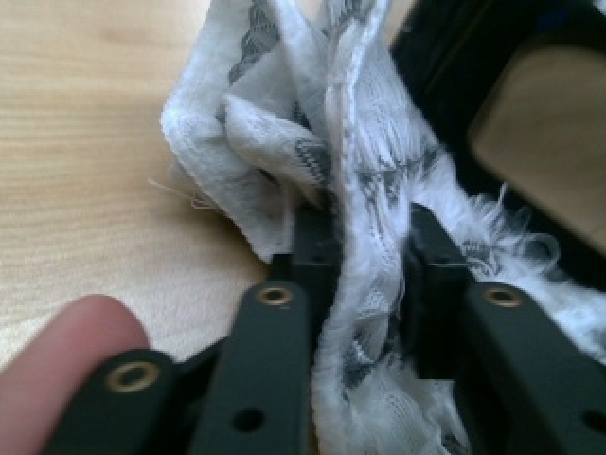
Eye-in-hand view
- Checking: how far is the point at 396,268 from my camera right now? Measure in cm.
- Somewhere near 8.7 cm.
- Guess how far the cloth at 364,181 is from the lens. Measure in cm.
- Around 9.1 cm.
- What's the depth to the point at 338,54? Measure in cm.
- Its depth is about 9.8 cm.
